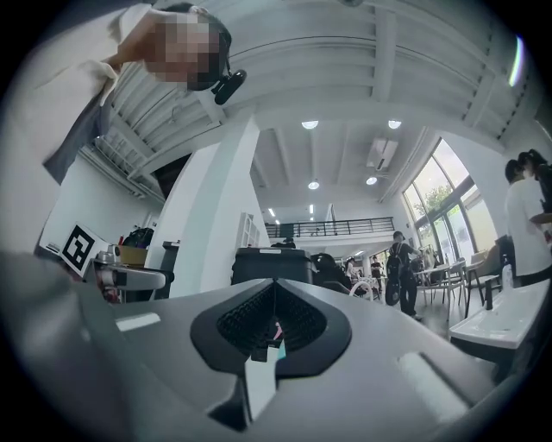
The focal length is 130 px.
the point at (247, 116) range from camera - 1.119 metres.
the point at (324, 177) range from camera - 6.526 metres.
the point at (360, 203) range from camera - 6.109 metres.
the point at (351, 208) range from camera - 6.175 metres.
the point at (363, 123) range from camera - 3.603 metres.
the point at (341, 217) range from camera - 6.194 metres.
